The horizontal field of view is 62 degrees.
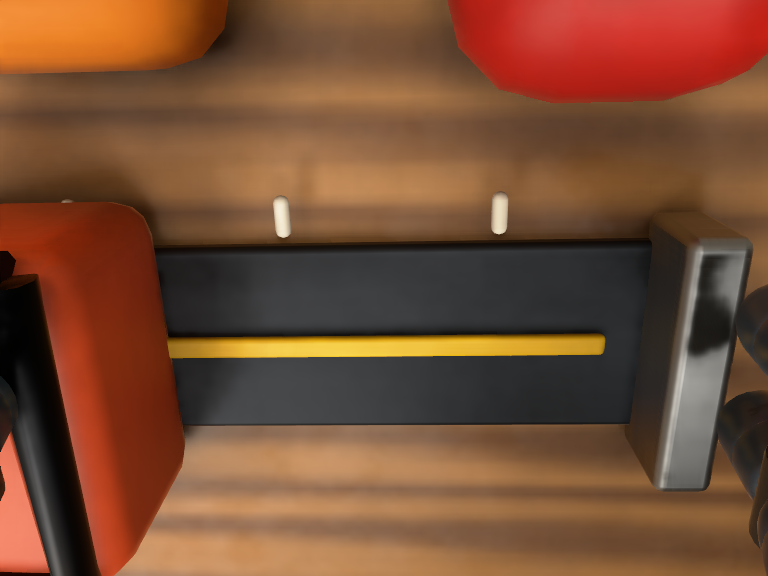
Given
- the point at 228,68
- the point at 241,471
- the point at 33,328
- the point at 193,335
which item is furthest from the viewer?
the point at 241,471

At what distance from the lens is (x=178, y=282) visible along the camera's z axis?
174 millimetres

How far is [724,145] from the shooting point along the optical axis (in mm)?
162

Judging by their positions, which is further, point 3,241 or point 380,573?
point 380,573

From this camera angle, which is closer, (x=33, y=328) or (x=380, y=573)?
(x=33, y=328)

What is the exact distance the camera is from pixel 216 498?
0.207 metres

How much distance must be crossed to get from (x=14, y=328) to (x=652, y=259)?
0.147 m

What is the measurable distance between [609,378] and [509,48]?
0.102 metres

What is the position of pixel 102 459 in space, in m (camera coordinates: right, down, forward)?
(-0.062, 0.038, 0.141)

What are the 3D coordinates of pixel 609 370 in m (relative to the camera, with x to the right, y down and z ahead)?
(0.063, 0.023, 0.179)

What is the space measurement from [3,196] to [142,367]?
6.4cm

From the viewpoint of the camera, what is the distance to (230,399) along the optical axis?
7.36 inches

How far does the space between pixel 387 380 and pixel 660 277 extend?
0.255 ft

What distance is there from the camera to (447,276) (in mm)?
171

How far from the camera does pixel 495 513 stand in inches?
8.09

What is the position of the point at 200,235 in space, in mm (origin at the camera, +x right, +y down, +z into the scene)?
(-50, -14, 176)

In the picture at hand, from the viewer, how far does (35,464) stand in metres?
0.127

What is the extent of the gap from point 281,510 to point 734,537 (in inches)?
5.77

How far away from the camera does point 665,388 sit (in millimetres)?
159

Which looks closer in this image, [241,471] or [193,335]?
[193,335]

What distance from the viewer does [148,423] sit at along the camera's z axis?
0.532ft

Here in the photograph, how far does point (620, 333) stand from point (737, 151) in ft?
0.180

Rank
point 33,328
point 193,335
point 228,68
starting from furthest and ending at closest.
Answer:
point 193,335 > point 228,68 > point 33,328
